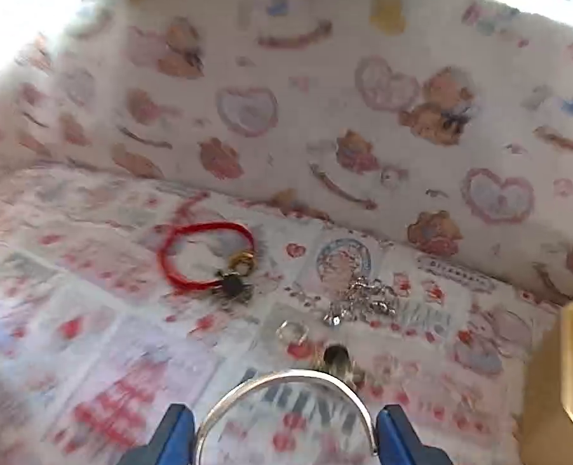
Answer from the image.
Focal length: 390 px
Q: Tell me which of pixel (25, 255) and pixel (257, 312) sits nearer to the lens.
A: pixel (257, 312)
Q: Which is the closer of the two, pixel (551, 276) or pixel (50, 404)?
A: pixel (50, 404)
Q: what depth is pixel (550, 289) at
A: 179 millimeters
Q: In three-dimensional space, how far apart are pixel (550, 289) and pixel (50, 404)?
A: 261 millimeters
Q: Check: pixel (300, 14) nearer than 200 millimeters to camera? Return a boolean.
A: true
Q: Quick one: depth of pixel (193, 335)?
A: 169 millimeters
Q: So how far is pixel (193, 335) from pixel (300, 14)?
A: 153 millimeters
